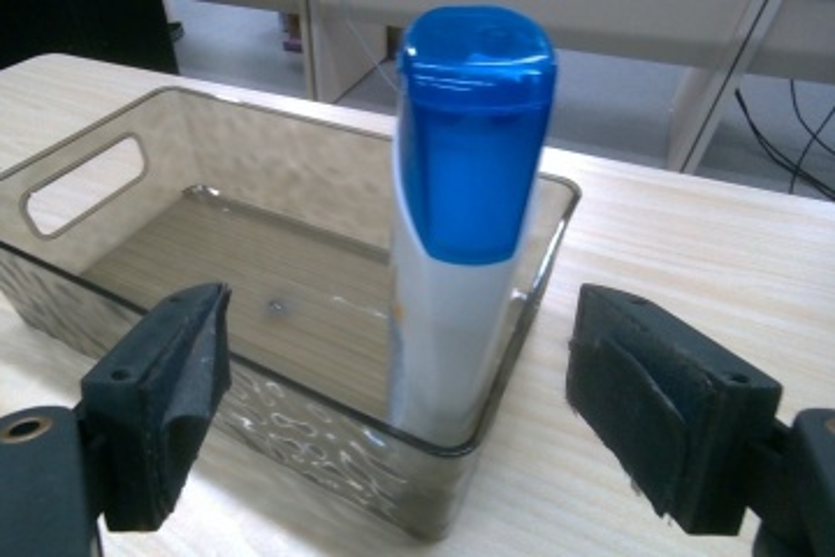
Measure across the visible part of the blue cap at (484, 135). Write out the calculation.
Real span ≈ 2.9 cm
Endpoints: (400, 135), (543, 135)
Apparent span = 543 - 400 = 143 px
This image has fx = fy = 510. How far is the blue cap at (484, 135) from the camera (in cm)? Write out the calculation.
Depth = focal length · real span / apparent span = 510 · 2.9 / 143 = 10.3 cm
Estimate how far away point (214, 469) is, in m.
0.220
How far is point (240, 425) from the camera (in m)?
0.212
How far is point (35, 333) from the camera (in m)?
0.279
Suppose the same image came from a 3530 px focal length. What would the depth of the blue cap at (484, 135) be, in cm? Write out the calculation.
Depth = focal length · real span / apparent span = 3530 · 2.9 / 143 = 71.6 cm
